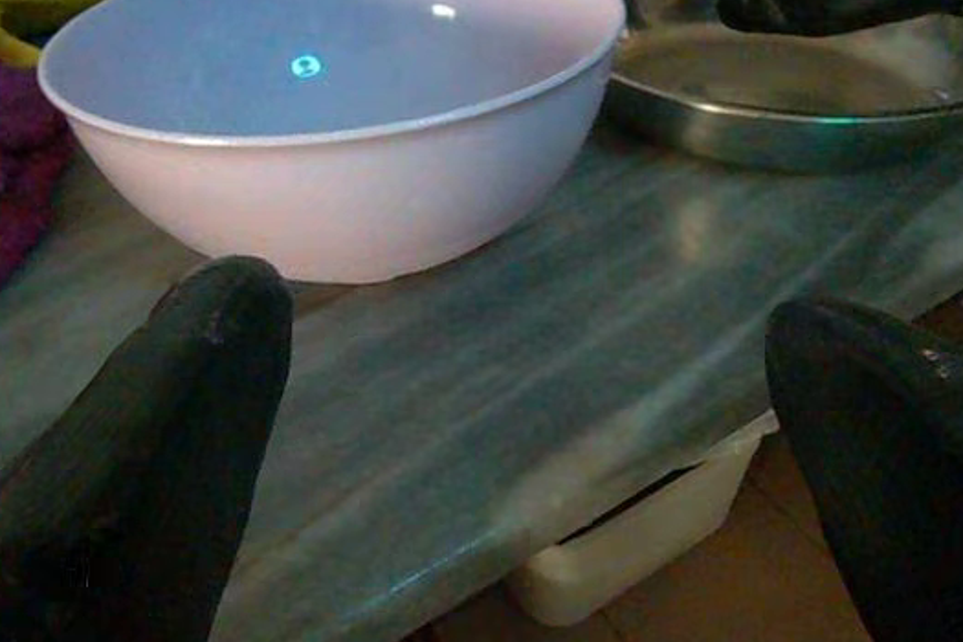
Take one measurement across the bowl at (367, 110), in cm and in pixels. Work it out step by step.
Physical span ≈ 11.5 cm
Endpoints: (59, 110), (597, 110)
Span in pixels = 597 - 59 = 538 px
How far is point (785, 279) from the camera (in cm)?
19.8
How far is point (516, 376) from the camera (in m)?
0.175
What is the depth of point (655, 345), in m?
0.181
